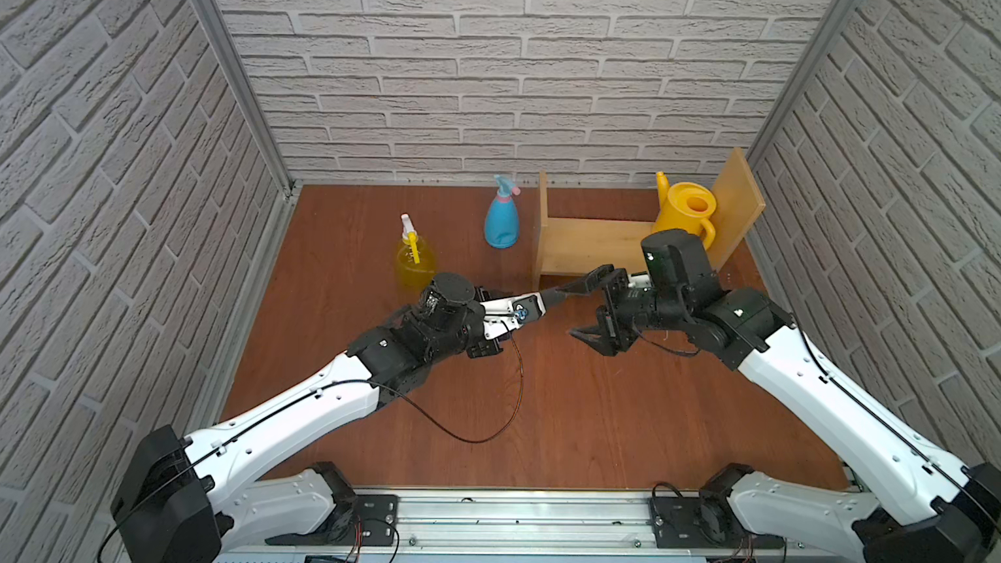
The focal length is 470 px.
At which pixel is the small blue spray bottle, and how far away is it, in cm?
(501, 225), 105.4 cm
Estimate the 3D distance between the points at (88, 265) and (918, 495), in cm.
95.5
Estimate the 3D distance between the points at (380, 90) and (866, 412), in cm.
98.3
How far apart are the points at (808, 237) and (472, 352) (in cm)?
78.0
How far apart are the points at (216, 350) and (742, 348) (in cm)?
96.6
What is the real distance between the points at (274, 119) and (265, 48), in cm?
18.4
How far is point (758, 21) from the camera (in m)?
0.931
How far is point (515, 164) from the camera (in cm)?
121.8
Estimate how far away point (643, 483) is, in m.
0.796
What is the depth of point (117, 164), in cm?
69.2
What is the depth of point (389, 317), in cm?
59.3
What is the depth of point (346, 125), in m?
1.136
